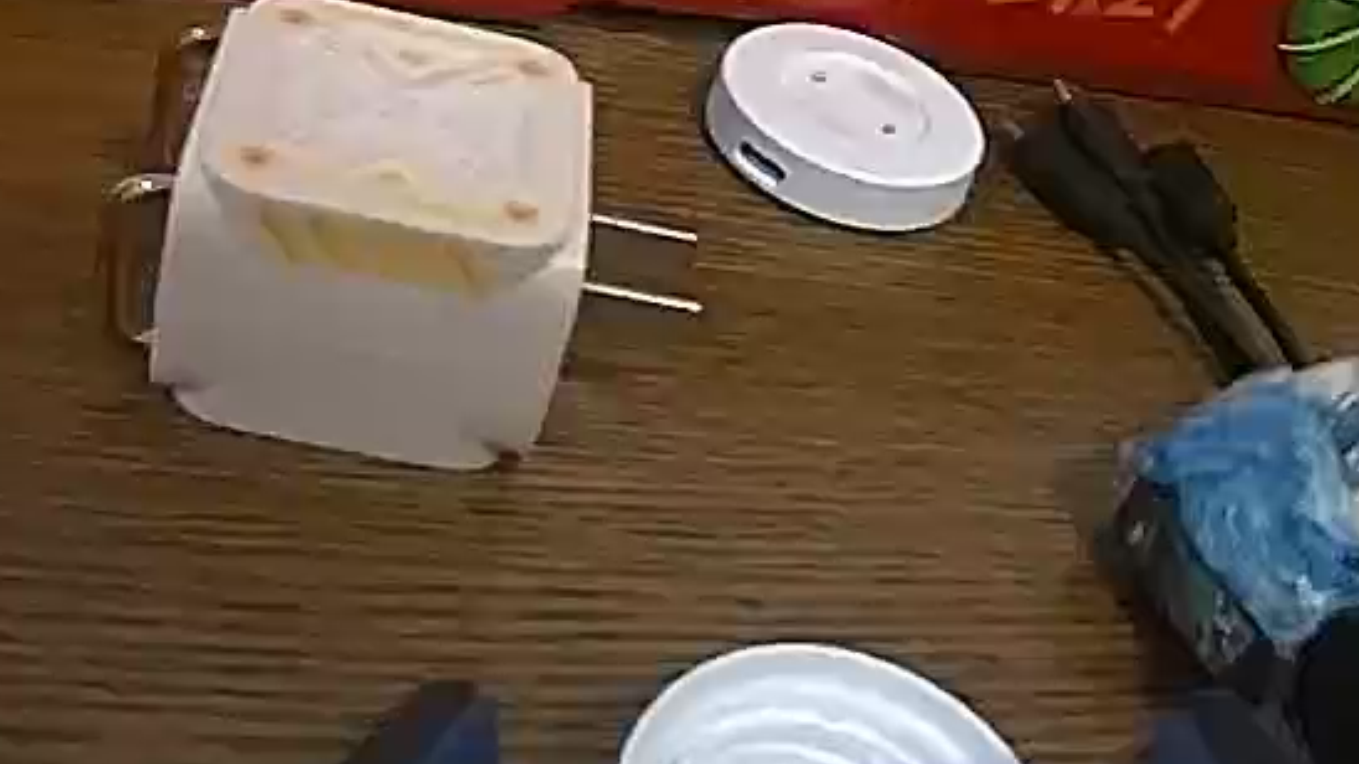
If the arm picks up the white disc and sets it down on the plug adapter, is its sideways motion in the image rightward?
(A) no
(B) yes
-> A
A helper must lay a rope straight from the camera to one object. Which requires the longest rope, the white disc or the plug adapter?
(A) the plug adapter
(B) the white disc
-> B
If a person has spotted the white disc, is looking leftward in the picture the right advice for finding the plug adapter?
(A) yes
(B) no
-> A
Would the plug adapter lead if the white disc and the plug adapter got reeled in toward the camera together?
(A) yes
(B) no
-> A
